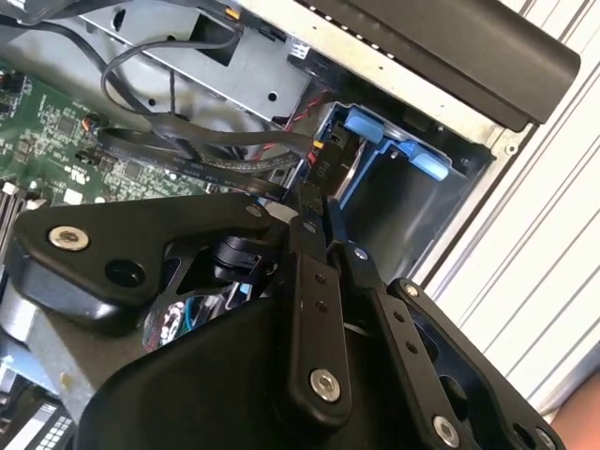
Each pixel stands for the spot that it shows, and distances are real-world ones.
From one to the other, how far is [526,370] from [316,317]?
0.408m

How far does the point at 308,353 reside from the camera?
6.9 centimetres

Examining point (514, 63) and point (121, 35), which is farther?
point (121, 35)

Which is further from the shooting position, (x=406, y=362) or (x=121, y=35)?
(x=121, y=35)

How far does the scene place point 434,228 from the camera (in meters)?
0.173

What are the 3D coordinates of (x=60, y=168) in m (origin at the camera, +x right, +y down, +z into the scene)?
(-0.191, -0.045, 0.294)

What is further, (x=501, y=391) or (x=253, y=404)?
(x=501, y=391)

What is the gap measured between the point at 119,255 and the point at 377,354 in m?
0.059

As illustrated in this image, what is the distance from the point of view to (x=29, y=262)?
0.063 meters

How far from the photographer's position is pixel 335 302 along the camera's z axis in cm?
8.8

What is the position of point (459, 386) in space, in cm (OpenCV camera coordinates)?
(4.1, 4.2, 9.5)

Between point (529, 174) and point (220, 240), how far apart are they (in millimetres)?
317

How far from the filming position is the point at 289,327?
0.075 metres

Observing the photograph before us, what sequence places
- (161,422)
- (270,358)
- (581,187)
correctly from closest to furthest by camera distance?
(161,422) < (270,358) < (581,187)

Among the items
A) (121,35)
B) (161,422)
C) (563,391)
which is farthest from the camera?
(563,391)

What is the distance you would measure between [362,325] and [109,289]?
0.202 ft

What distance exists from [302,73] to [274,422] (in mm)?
182

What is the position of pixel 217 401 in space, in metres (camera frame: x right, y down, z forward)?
(-0.013, 0.029, 0.060)

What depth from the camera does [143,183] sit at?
29.9 centimetres

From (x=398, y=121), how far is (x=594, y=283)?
32.9 centimetres

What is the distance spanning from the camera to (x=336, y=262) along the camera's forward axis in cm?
12.4

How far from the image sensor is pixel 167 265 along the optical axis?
0.093m

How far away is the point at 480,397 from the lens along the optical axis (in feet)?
0.286
